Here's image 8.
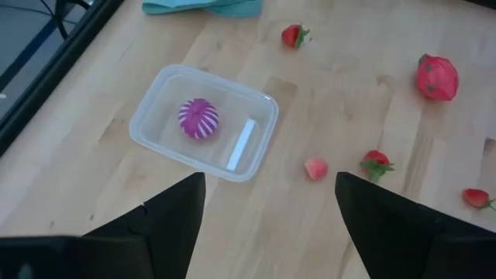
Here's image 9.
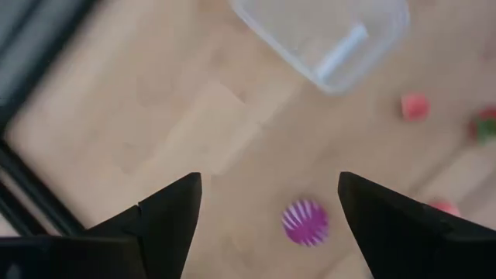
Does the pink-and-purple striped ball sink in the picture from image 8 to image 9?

Yes.

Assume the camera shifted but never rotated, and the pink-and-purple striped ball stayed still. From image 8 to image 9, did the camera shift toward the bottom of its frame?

No.

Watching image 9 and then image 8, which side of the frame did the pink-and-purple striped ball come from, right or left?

Right.

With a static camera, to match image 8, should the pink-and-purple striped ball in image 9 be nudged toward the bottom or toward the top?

Toward the top.

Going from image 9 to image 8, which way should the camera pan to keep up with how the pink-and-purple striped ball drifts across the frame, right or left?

Left.

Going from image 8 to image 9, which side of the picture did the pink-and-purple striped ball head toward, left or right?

Right.

